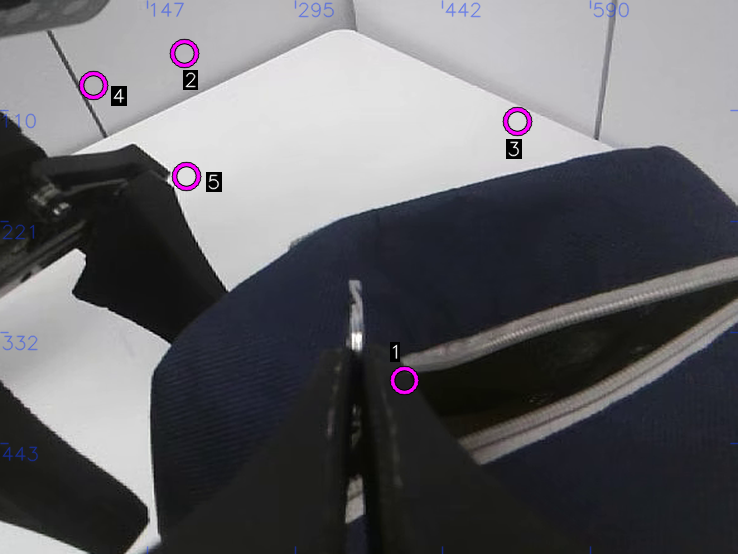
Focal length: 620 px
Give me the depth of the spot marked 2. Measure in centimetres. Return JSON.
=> {"estimate_cm": 72.9}
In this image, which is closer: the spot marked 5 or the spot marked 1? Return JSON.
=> {"estimate": "spot marked 1"}
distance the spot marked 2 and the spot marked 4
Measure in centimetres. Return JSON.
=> {"estimate_cm": 11.1}
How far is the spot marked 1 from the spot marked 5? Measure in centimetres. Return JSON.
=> {"estimate_cm": 59.3}
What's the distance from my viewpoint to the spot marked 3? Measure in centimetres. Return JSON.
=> {"estimate_cm": 61.5}
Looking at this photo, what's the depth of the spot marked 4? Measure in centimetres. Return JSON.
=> {"estimate_cm": 68.5}
